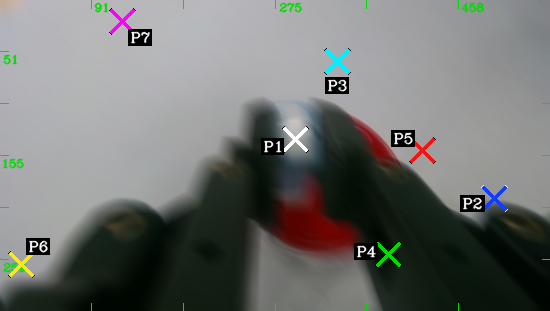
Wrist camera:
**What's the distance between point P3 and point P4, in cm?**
15.1 cm

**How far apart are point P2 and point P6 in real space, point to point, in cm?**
23.4 cm

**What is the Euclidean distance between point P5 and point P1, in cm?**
9.7 cm

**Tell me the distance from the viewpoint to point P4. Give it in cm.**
7.3 cm

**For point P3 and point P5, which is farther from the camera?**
Point P3

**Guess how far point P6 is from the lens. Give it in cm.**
12.7 cm

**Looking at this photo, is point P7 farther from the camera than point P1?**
Yes

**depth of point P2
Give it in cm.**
14.7 cm

